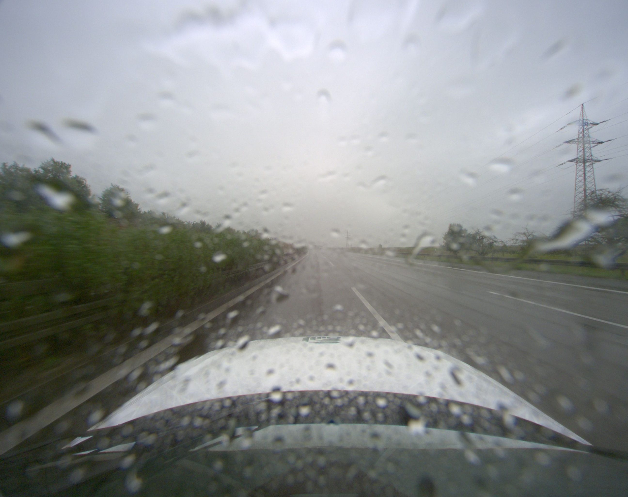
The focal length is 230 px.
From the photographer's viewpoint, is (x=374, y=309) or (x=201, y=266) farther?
(x=201, y=266)

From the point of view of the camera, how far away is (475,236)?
50469mm

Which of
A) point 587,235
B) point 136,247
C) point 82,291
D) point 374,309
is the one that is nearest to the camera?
point 82,291

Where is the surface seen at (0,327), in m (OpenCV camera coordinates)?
(-3.56, 0.88, 2.63)

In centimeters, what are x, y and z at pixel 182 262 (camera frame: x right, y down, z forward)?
(-342, 39, 590)

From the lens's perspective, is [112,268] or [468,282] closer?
[112,268]

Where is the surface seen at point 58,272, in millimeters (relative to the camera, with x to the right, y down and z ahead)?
(-3839, 365, 3476)

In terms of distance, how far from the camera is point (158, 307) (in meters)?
4.71

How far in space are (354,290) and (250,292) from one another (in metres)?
3.72

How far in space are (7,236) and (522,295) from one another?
11366mm

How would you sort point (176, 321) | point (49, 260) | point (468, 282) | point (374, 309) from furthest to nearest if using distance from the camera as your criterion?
point (468, 282) → point (374, 309) → point (176, 321) → point (49, 260)

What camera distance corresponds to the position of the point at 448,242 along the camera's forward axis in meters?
53.4

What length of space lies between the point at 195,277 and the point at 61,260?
2782mm

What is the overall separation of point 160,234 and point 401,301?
246 inches

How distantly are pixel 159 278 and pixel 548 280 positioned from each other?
14.2 meters

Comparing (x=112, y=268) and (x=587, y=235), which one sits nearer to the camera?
(x=112, y=268)

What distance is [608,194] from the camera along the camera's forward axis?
24597mm

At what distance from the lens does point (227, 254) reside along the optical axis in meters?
8.86

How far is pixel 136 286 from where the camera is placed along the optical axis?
4.37 meters

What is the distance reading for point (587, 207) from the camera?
26.7 metres

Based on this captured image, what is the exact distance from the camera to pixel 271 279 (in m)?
11.8

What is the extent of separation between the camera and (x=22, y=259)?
322 cm

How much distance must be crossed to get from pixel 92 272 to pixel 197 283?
239 cm
